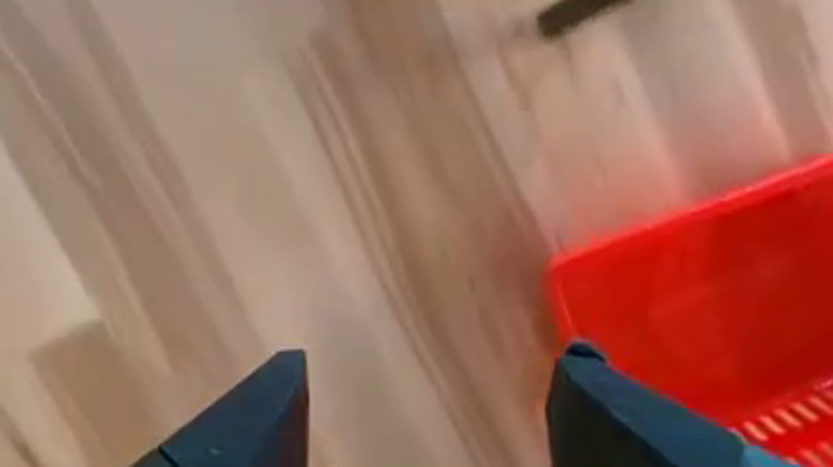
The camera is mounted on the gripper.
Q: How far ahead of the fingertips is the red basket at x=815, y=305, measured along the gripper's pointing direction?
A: about 187 millimeters
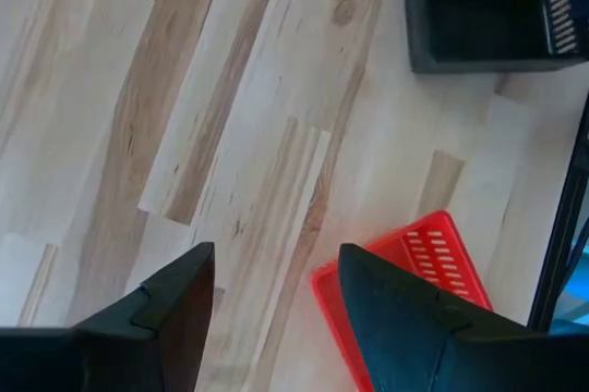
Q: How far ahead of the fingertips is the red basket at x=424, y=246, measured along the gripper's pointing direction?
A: about 156 millimeters
